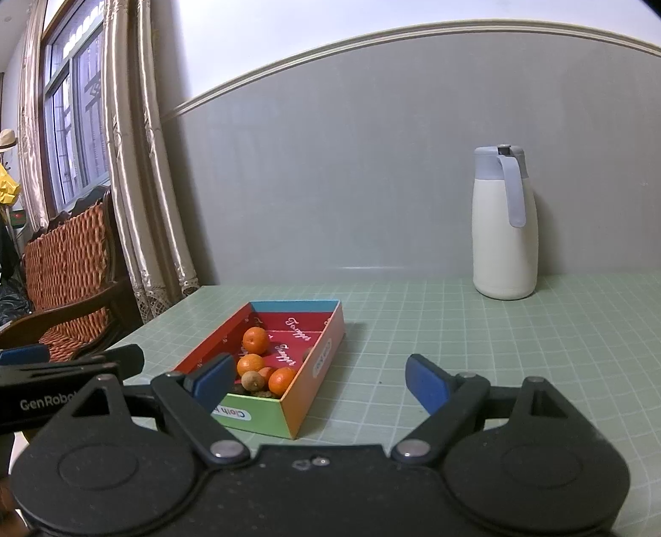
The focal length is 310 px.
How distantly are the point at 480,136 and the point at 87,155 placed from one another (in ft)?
5.73

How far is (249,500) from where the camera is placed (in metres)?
0.04

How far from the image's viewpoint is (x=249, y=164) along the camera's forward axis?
0.76 meters

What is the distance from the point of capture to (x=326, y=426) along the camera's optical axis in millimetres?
309

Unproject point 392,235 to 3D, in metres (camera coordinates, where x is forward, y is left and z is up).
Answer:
(0.679, -0.136, 0.072)

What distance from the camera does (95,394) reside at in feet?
0.22

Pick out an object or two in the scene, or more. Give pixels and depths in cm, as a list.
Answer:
- white jug (505, 233): 46.0 cm

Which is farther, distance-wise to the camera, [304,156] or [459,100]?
[304,156]

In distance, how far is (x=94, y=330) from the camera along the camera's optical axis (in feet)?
3.01

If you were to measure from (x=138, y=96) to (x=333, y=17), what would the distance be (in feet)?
1.98

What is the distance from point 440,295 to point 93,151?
1.73m

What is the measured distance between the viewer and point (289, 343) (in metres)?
0.49

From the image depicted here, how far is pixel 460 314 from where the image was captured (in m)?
0.49

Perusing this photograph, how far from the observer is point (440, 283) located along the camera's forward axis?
0.63 m

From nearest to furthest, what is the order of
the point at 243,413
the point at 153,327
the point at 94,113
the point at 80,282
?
the point at 243,413 < the point at 153,327 < the point at 80,282 < the point at 94,113

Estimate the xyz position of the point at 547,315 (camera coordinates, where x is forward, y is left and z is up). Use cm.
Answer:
(42.2, -35.3, -7.1)

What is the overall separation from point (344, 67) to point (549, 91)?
44.3 cm

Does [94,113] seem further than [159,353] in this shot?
Yes
